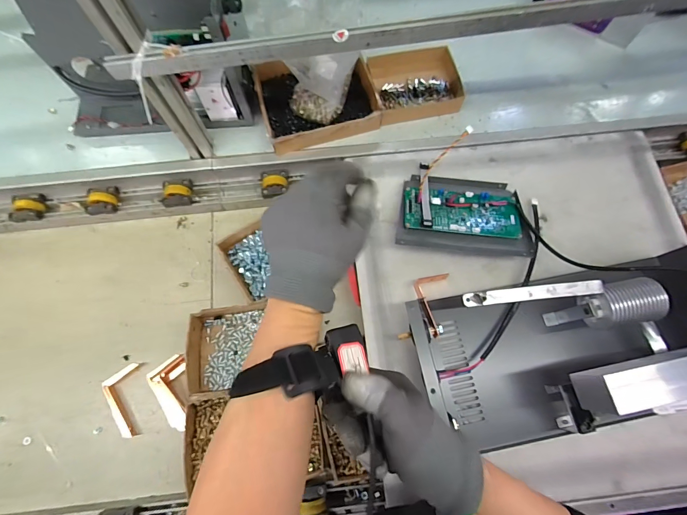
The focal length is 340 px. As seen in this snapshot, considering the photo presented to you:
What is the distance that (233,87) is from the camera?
58.5 centimetres

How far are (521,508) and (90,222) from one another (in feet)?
2.75

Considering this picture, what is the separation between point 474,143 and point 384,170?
0.19 meters

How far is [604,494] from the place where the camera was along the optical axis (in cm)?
51.3

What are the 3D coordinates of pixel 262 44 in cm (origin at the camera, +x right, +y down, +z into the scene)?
(-10.3, -27.2, 43.8)

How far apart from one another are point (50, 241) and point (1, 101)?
33.6 cm

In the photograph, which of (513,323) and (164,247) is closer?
(513,323)

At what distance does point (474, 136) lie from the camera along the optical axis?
0.69 m

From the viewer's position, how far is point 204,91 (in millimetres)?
614

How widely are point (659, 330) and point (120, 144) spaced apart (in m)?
1.00

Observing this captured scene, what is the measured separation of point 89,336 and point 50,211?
0.27 metres

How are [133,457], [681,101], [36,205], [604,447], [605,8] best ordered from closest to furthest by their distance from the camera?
[605,8]
[604,447]
[133,457]
[36,205]
[681,101]

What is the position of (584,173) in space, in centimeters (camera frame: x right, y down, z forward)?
(46.8, -16.3, 66.6)

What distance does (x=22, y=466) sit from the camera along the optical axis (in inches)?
23.20

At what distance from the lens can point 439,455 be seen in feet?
0.81

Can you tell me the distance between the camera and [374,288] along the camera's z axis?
596mm

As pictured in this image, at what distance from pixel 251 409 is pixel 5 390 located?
70.3cm

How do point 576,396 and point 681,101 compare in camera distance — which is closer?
point 576,396

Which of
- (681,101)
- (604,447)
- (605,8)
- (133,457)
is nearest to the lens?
(605,8)

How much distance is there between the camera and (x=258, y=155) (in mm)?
671

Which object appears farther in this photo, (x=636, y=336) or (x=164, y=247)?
(x=164, y=247)

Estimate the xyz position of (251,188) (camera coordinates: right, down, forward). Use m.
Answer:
(-0.194, -0.145, 0.723)

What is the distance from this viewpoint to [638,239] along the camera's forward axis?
663mm
